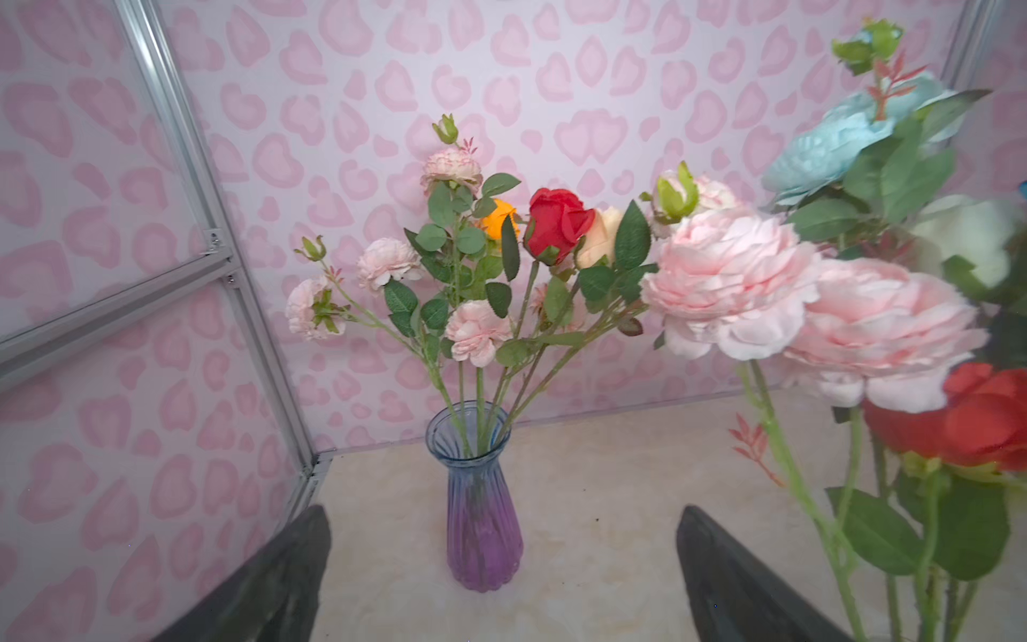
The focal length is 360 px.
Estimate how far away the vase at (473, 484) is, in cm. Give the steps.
Actual span ≈ 23.2 cm
Edges: (463, 403), (487, 590)
Apparent span = √((487 - 463)² + (590 - 403)²) = 189 px
Distance from the camera = focal length · actual span / apparent span = 360 · 23.2 / 189 = 44.2 cm
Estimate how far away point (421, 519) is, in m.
0.57
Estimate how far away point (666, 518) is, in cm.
53.9
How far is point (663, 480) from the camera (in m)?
0.59
